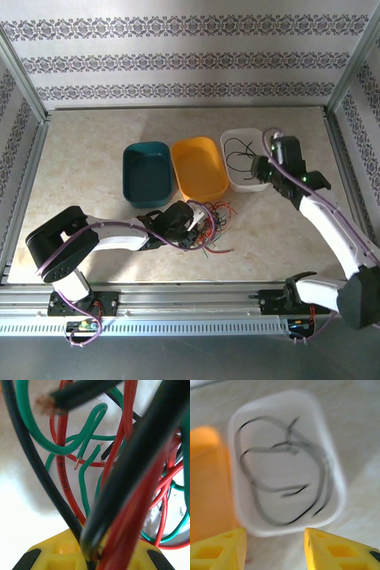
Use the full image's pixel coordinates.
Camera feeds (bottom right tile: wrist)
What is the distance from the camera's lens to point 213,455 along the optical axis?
0.344 m

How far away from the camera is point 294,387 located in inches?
14.84

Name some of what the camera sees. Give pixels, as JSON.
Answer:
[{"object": "white bin", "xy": [335, 479]}]

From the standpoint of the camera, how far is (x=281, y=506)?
0.936 ft

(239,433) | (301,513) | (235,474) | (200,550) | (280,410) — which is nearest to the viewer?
(200,550)

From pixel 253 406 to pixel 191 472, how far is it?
201mm

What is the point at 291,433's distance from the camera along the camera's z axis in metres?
0.330

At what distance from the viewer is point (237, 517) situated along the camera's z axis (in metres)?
0.227

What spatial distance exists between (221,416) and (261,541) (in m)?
0.315

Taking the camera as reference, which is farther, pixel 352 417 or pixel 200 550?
pixel 352 417

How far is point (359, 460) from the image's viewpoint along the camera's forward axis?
0.961ft

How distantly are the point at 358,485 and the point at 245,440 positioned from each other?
9.12 inches

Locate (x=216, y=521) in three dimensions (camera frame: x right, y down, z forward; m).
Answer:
(-0.134, 0.091, 0.293)

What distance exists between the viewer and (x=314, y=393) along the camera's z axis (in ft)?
1.183

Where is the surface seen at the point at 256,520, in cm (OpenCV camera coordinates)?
(-5.2, 8.4, 28.4)

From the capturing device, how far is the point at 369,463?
0.946ft

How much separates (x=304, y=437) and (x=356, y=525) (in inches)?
7.35
